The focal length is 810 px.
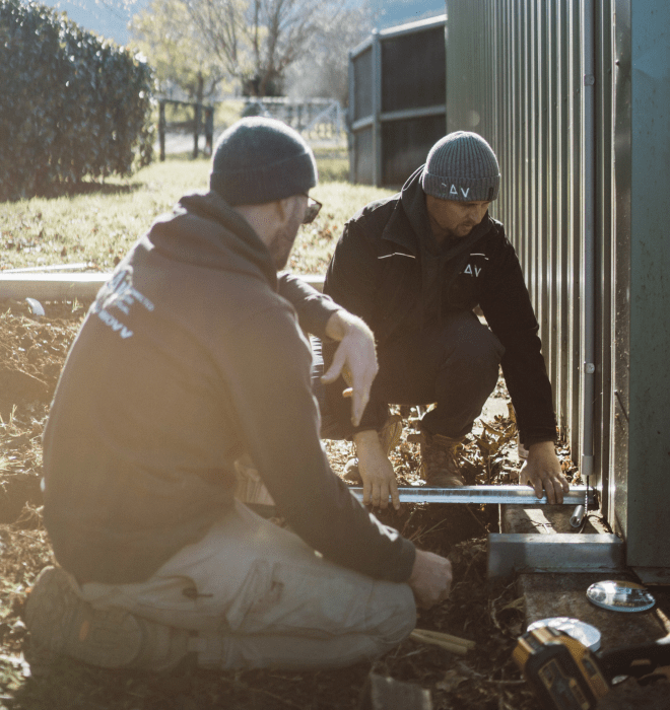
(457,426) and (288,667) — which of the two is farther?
(457,426)

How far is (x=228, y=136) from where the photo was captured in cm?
222

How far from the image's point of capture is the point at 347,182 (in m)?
17.5

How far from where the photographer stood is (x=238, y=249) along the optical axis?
2055mm

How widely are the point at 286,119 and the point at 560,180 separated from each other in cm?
2927

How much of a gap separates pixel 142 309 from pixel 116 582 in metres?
0.74

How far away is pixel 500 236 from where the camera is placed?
3.47 metres

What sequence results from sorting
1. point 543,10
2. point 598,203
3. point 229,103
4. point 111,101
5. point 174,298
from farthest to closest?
point 229,103 → point 111,101 → point 543,10 → point 598,203 → point 174,298

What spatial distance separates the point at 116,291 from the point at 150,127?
45.5 ft

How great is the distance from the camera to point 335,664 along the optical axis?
93.5 inches

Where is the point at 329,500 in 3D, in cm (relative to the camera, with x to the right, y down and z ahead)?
(-1, 38, 209)

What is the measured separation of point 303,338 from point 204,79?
126 feet

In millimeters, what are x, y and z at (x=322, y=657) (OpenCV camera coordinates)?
(-37, 883, 2361)

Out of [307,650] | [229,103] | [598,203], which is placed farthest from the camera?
[229,103]

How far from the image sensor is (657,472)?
283 centimetres

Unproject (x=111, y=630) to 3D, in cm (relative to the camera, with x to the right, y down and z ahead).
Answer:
(-61, 75, 220)

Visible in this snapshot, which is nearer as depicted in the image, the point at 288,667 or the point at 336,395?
the point at 288,667

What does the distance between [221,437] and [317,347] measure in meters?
1.55

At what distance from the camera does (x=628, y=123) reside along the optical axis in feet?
8.93

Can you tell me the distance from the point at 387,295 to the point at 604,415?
1041 millimetres

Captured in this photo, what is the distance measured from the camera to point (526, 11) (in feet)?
16.0

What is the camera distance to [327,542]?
84.5 inches
